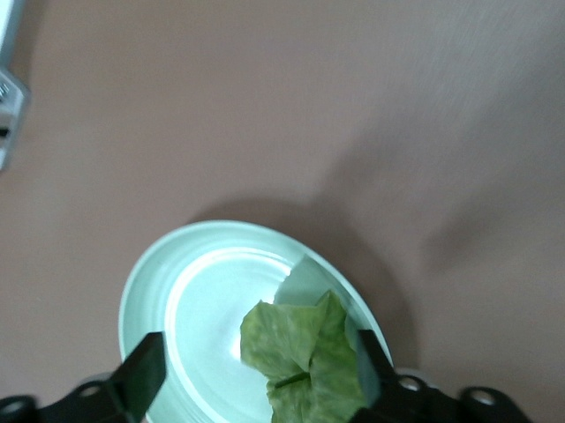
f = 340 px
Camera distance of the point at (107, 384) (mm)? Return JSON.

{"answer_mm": 109}

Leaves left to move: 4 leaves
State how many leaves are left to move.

There are 4 leaves left to move.

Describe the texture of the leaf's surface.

The leaf looks slightly crinkled, with folds and ruffled edges.

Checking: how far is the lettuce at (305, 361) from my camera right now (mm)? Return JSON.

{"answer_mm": 165}

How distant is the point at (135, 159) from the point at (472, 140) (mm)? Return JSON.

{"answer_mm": 222}

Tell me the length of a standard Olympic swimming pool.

50 metres

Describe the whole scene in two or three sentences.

A pale mint-green plate sits on a plain brownish surface with a piece of leafy green on it. Two black gripper fingers reach in from the bottom edge, and part of a metallic object shows at the upper left. Soft shadows fall on the surface beside the plate.

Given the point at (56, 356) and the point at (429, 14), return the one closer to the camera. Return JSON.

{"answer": "point at (429, 14)"}

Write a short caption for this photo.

Leafy green on a pale plate

